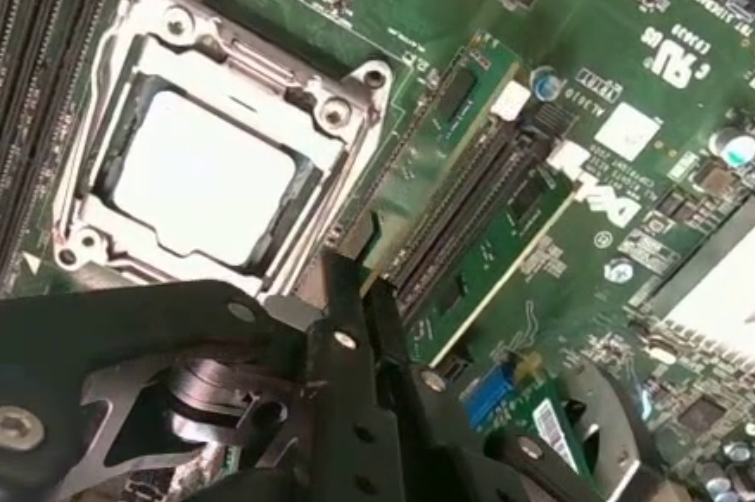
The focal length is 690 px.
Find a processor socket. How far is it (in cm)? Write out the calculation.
Pixel: (218, 156)
Edge pixels: (89, 97), (361, 172)
Span in the image = sqrt((361 - 89)^2 + (172 - 97)^2) = 282 px
True span ≈ 7.8 cm
Depth = focal length * true span / span in the image = 690 * 7.8 / 282 = 19.1 cm
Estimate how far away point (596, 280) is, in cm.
20.8
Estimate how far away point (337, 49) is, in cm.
17.9
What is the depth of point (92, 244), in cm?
21.0
